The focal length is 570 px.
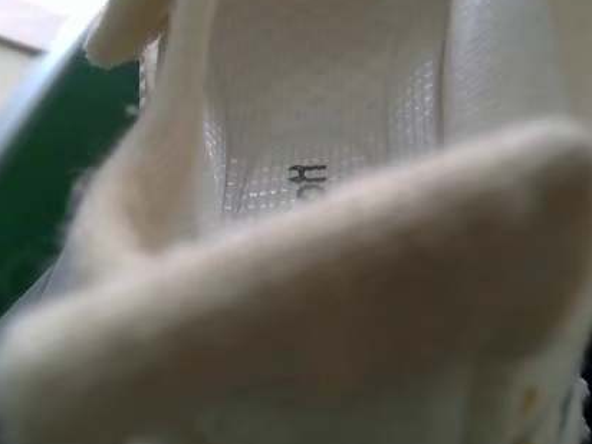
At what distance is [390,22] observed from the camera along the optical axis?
0.091m

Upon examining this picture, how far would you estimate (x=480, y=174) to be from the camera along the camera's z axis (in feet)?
0.188

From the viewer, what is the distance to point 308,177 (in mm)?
88

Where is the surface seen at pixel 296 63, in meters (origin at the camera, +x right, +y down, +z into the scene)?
(0.000, -0.027, 0.094)

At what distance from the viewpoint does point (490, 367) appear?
0.204ft

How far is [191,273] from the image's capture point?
5.6 cm

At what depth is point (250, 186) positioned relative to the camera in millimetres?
87

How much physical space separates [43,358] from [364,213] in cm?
3.4

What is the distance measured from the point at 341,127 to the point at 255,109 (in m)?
0.014

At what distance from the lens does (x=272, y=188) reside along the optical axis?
8.7cm

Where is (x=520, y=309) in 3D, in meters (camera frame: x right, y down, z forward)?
(0.023, 0.009, 0.060)

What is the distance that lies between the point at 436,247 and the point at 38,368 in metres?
0.040

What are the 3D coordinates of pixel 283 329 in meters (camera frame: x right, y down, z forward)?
(-0.001, 0.010, 0.055)

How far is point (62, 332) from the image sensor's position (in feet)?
0.180

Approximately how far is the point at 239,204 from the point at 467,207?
0.125 feet

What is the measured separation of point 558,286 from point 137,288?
4.3 centimetres

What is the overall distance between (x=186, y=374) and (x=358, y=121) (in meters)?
0.051

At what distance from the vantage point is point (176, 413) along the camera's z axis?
0.058m
